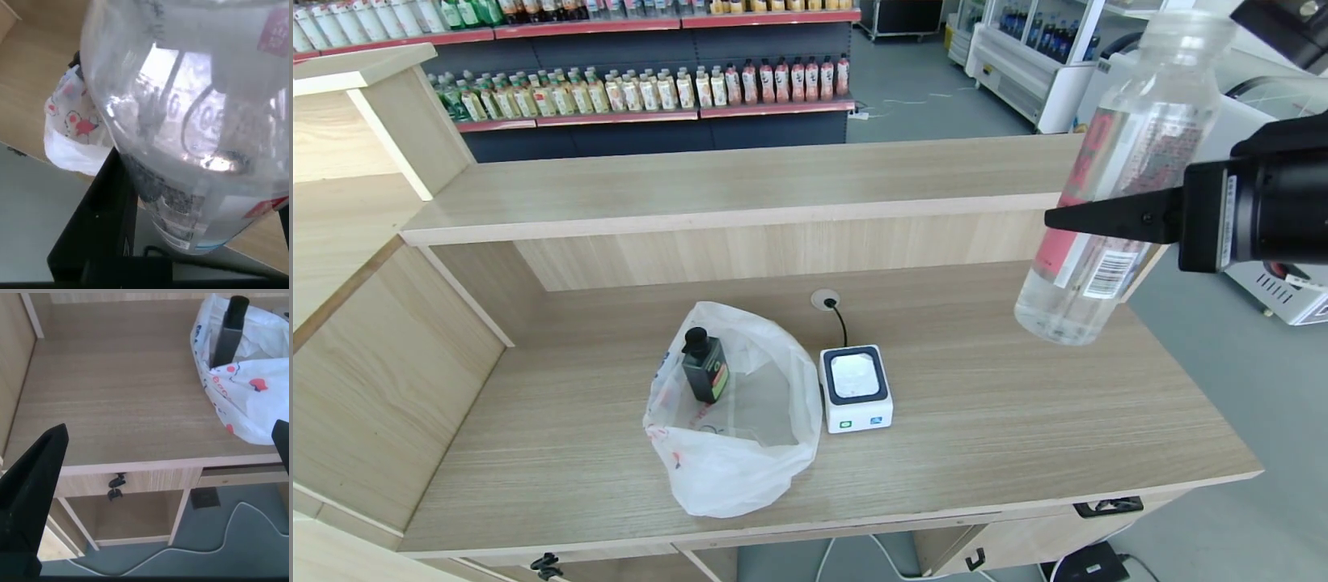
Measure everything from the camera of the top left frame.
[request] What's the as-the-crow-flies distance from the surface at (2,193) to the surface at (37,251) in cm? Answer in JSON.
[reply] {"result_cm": 39.6}
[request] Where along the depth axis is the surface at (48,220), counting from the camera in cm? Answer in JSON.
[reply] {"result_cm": 137.3}
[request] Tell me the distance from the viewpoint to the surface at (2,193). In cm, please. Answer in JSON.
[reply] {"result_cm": 151.2}
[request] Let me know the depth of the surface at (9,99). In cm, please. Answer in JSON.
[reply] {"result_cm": 73.5}
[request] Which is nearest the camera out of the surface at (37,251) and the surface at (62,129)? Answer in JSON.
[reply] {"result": "surface at (62,129)"}
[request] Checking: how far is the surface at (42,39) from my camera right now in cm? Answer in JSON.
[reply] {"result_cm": 77.5}
